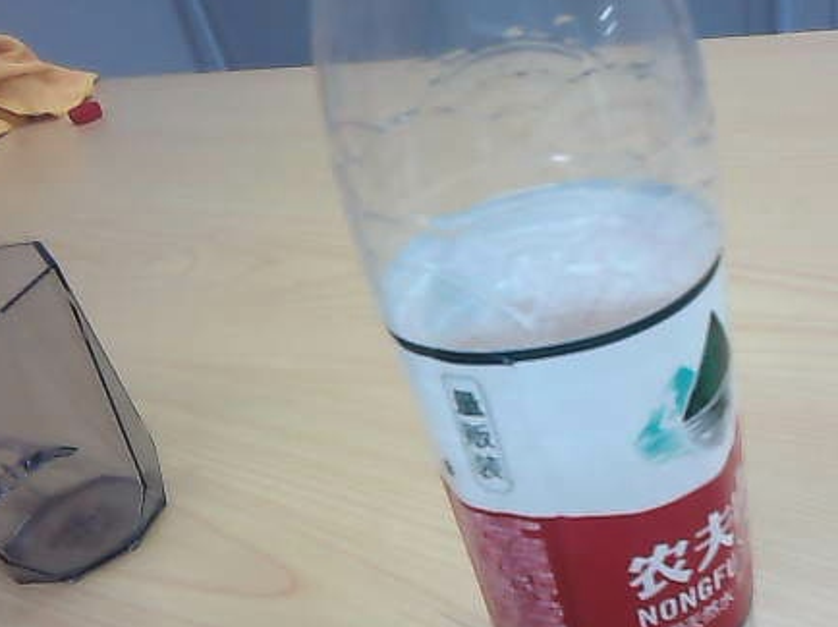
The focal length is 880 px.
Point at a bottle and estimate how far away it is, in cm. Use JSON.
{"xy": [530, 282], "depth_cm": 13.3}
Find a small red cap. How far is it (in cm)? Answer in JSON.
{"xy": [87, 112], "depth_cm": 89.6}
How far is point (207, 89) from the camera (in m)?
0.902
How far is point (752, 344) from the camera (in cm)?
35.2
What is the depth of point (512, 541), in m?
0.167
